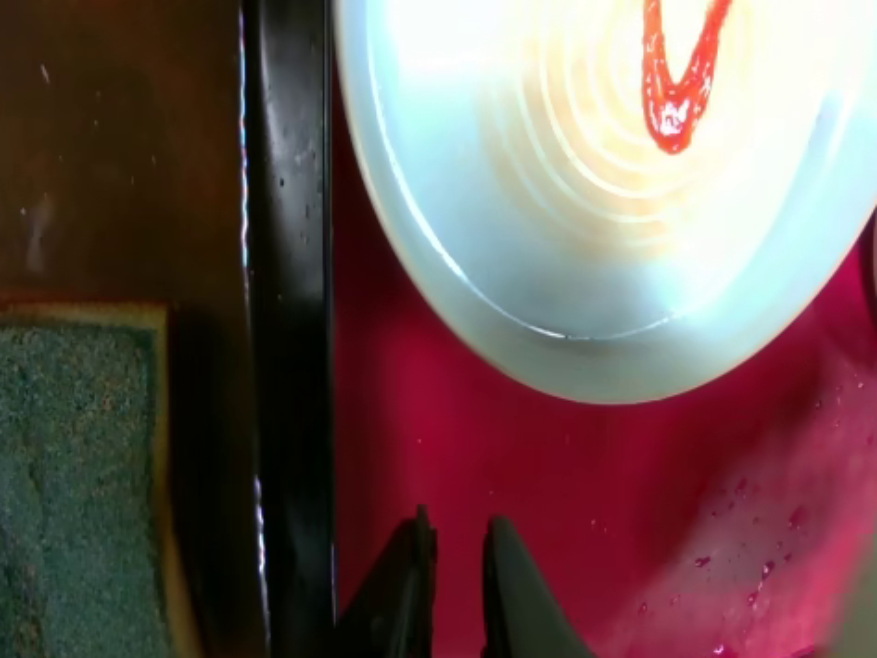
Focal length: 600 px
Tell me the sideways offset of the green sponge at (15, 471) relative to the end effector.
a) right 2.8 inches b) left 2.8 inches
b
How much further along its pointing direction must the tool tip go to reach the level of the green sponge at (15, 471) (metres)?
0.007 metres
